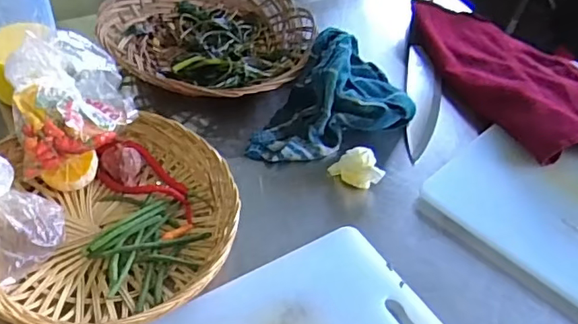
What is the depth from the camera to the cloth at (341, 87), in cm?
56.3
